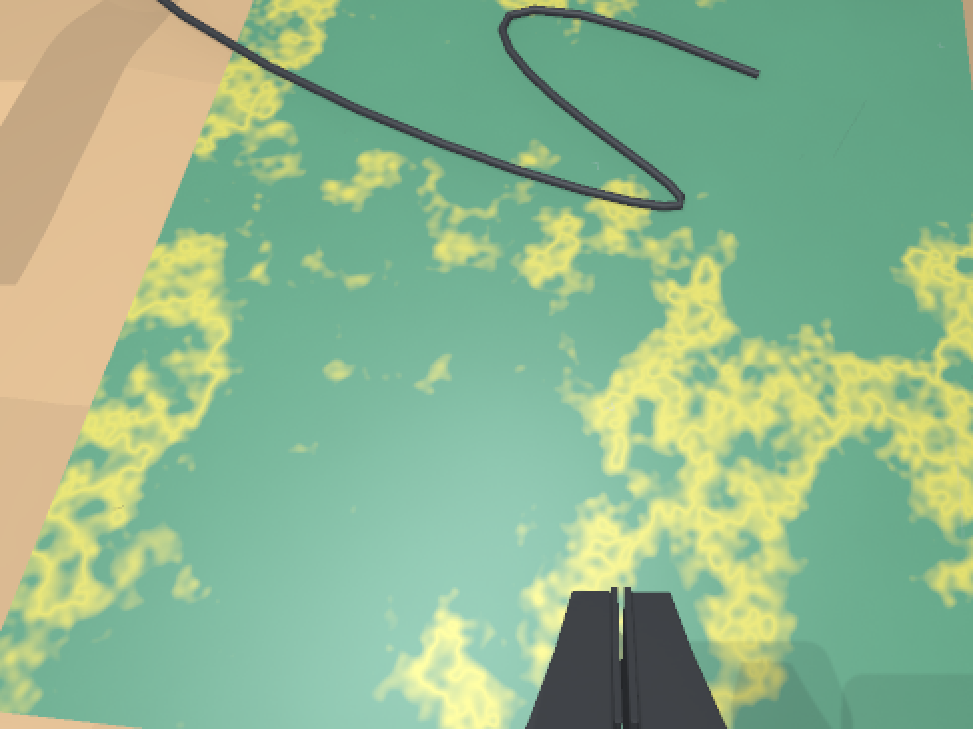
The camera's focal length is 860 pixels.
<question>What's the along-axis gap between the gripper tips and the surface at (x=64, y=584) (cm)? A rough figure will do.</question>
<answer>That'd be 11 cm.</answer>
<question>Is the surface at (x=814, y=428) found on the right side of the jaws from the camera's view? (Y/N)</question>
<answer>Y</answer>
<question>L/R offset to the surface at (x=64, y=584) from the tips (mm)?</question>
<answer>About 153 mm to the left, I think.</answer>
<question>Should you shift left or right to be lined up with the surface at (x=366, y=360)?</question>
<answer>That's left.</answer>
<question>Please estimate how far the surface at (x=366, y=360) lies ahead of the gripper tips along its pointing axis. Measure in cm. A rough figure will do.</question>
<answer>About 16 cm along the axis.</answer>
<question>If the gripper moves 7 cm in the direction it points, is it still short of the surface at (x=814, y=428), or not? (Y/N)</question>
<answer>Y</answer>
